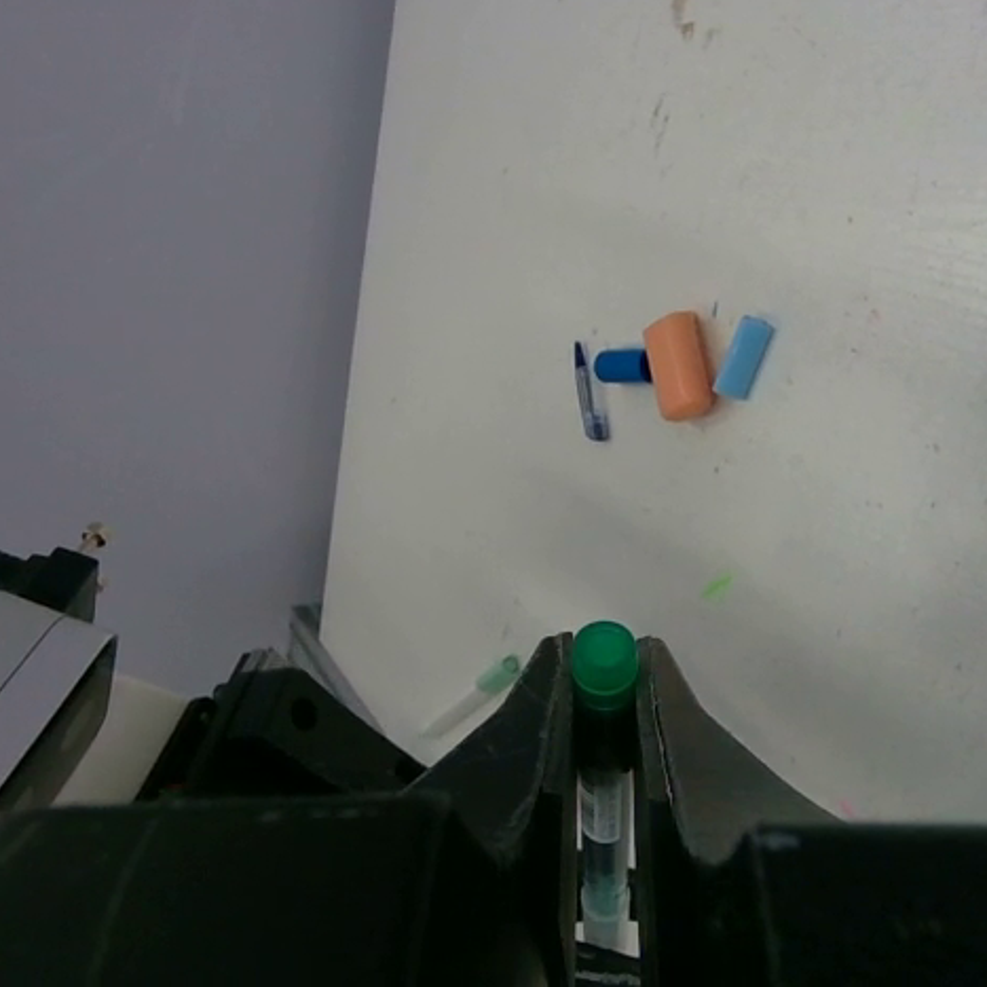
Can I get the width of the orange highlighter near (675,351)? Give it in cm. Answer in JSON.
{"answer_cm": 2.1}
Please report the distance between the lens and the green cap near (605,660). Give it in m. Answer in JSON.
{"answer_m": 0.115}
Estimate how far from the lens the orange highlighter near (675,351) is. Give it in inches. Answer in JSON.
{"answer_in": 12.9}
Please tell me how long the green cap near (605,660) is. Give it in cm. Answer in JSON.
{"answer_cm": 1.3}
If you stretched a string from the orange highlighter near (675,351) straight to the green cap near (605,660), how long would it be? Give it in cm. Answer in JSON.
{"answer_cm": 22.7}
